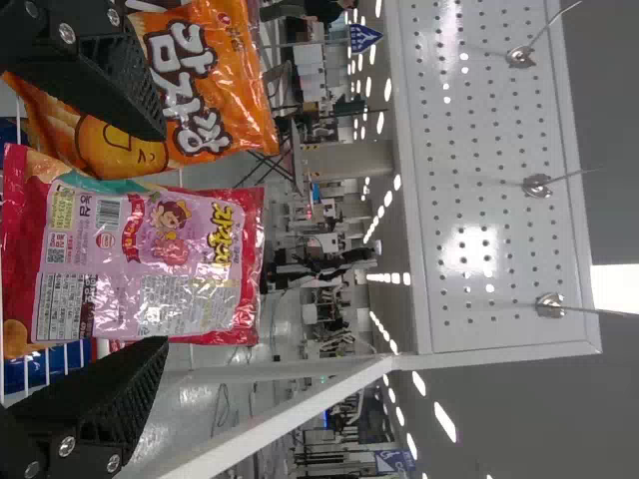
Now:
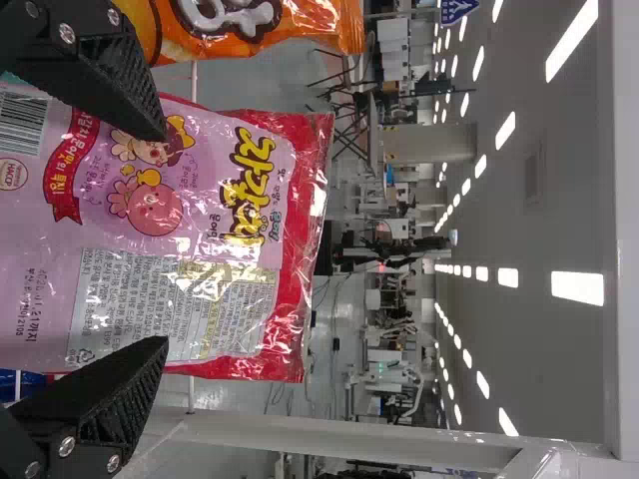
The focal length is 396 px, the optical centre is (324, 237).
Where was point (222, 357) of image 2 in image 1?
[212, 331]
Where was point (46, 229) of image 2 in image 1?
[123, 267]
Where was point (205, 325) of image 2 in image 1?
[203, 312]
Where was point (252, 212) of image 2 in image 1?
[224, 248]
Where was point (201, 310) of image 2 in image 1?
[201, 304]
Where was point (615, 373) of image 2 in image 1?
[413, 313]
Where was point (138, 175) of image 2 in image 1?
[165, 234]
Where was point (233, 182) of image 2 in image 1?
[213, 233]
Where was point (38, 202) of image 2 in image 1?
[119, 253]
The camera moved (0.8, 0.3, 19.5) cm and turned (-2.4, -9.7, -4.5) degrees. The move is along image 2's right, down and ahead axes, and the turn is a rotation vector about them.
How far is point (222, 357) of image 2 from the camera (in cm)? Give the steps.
Same point in image 1: (212, 331)
Lens distortion: small
Without the rotation = (212, 331) rotated by (2.4, 9.7, 4.5) degrees = (276, 305)
Parallax in x = 276 − 222 = 54 px
Pixels from centre = 276 − 324 = -48 px
Depth = (focal length × move right − pixels from centre × move ahead) ÷ parallax = (396 × 0.8 − (-48) × 19.5) ÷ 54 = (316.8 − (-936)) ÷ 54 = 1252.8 ÷ 54 = 23.2 cm
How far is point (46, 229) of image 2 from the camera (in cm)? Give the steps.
Same point in image 1: (123, 267)
Lens distortion: small
Without the rotation = (123, 267) rotated by (2.4, 9.7, 4.5) degrees = (201, 237)
Parallax in x = 201 − 46 = 155 px
Pixels from centre = 201 − 324 = -123 px
Depth = (focal length × move right − pixels from centre × move ahead) ÷ parallax = (396 × 0.8 − (-123) × 19.5) ÷ 155 = (316.8 − (-2398.5)) ÷ 155 = 2715.3 ÷ 155 = 17.5 cm
